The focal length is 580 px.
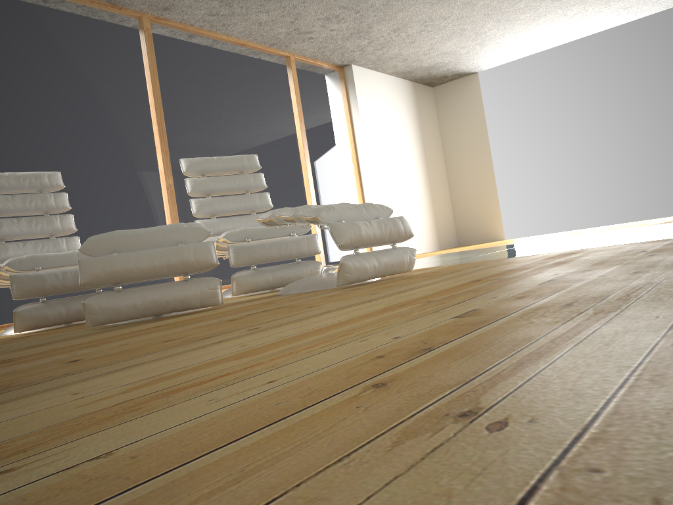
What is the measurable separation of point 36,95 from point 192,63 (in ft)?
5.10

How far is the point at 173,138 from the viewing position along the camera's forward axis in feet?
16.6

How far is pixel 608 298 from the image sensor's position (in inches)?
42.5

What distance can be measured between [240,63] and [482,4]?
2.52 metres

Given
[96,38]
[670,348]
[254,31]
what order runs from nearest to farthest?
1. [670,348]
2. [96,38]
3. [254,31]

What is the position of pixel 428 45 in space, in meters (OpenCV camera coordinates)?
(1.10, -2.25, 6.93)

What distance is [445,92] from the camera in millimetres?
8737

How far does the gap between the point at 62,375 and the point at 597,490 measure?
3.56 ft

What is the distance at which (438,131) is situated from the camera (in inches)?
346

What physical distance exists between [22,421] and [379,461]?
22.5 inches

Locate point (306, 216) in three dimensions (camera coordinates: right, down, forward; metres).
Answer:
(-0.14, -0.09, 2.71)

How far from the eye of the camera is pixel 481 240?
8544mm

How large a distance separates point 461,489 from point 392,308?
111 cm

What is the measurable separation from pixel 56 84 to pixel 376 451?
180 inches

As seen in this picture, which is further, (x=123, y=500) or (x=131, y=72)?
(x=131, y=72)

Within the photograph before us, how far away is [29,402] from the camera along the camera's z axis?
2.98 ft

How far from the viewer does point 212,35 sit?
18.3 ft

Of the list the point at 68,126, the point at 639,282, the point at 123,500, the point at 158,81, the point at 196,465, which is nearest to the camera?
the point at 123,500

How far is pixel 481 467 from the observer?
39 cm

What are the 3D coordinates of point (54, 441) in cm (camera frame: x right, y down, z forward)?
(-31, 23, 64)

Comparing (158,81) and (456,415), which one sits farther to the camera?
(158,81)

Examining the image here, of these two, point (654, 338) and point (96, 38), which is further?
point (96, 38)

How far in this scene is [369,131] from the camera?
728 centimetres
